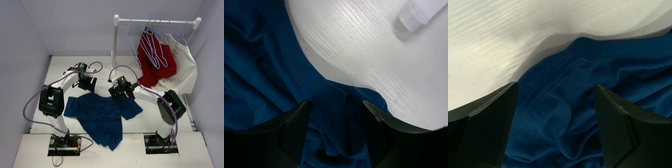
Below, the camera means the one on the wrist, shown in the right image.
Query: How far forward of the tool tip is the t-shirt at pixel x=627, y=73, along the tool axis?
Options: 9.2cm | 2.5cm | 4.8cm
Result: 4.8cm
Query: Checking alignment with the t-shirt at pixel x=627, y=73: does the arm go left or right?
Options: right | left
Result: right
